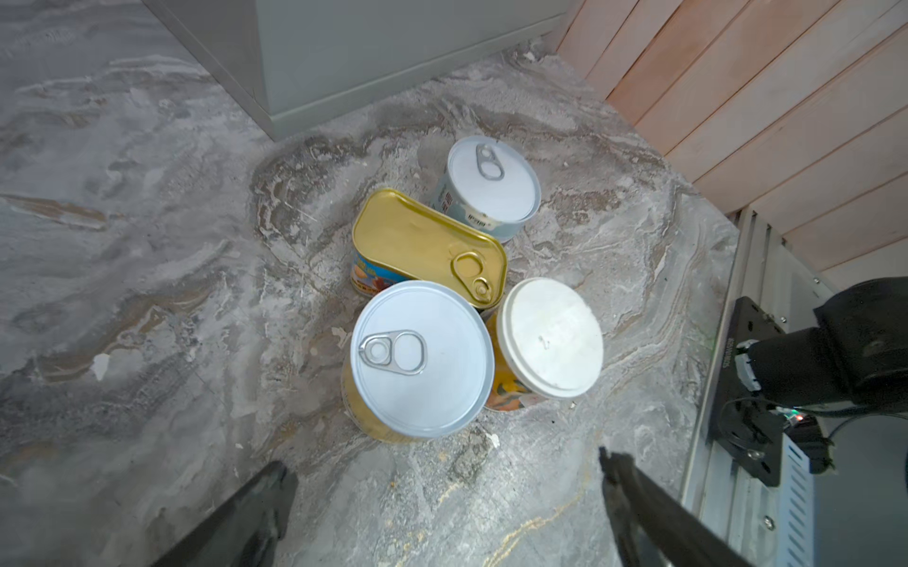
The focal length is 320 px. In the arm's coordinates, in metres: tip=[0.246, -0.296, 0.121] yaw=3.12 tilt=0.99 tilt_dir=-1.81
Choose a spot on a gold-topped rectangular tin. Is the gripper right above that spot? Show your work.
Gold-topped rectangular tin: at (411, 243)
Going straight down, the gripper lands at: (381, 476)
Error right in the image ≈ 0.000 m
Error up in the image ≈ 0.121 m
Image right, in the arm's axes = (cos(yaw), sin(yaw)) = (cos(3.12), sin(3.12)) = (-1.000, 0.022)
Image up, in the arm's axes = (-sin(yaw), cos(yaw)) = (-0.022, -1.000)
Move = error right × image right + error up × image up = 0.000 × (-1.000, 0.022) + 0.121 × (-0.022, -1.000) = (-0.003, -0.121) m
Target = tip + move = (0.246, -0.296) + (-0.003, -0.121) = (0.243, -0.417) m
Length of the move = √((-0.003)² + (-0.121)²) = 0.121 m
Lined up (within 0.02 m)? 0.121 ≥ 0.02, so no
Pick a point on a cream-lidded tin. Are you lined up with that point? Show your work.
Cream-lidded tin: at (490, 192)
Going straight down, the gripper lands at: (381, 476)
Error right in the image ≈ 0.053 m
Error up in the image ≈ 0.166 m
Image right, in the arm's axes = (cos(yaw), sin(yaw)) = (cos(3.12), sin(3.12)) = (-1.000, 0.022)
Image up, in the arm's axes = (-sin(yaw), cos(yaw)) = (-0.022, -1.000)
Move = error right × image right + error up × image up = 0.053 × (-1.000, 0.022) + 0.166 × (-0.022, -1.000) = (-0.057, -0.165) m
Target = tip + move = (0.246, -0.296) + (-0.057, -0.165) = (0.189, -0.461) m
Length of the move = √((-0.057)² + (-0.165)²) = 0.175 m
Lined up (within 0.02 m)? 0.175 ≥ 0.02, so no
